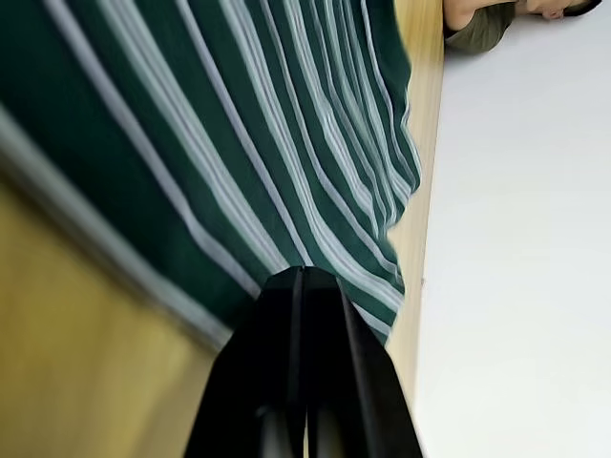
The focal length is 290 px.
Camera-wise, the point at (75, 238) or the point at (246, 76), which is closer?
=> The point at (75, 238) sits closer.
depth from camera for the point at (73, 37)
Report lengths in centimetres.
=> Estimated at 6.2 cm.
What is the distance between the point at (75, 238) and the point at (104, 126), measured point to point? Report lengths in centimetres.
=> My estimate is 2.8 cm.
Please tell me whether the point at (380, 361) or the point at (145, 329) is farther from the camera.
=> The point at (145, 329) is further away.
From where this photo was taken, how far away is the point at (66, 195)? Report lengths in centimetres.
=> Close to 6.7 cm.
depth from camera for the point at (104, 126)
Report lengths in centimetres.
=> 7.0 cm or so.
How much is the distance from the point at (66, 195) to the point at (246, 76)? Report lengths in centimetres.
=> Around 7.0 cm.
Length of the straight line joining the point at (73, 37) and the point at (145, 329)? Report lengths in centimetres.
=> roughly 7.3 cm
